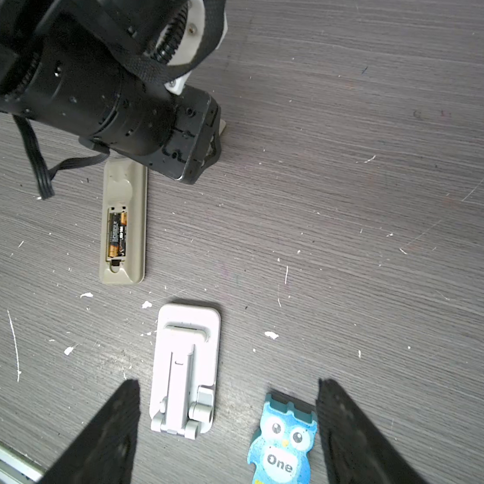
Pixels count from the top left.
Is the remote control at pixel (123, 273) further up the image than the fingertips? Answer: Yes.
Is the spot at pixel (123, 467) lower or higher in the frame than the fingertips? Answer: Lower.
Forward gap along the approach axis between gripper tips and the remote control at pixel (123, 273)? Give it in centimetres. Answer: 19.3 cm.
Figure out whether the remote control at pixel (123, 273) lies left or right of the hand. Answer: Left.
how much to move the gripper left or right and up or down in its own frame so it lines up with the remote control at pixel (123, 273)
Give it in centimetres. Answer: 11.1 cm left, 9.1 cm down.
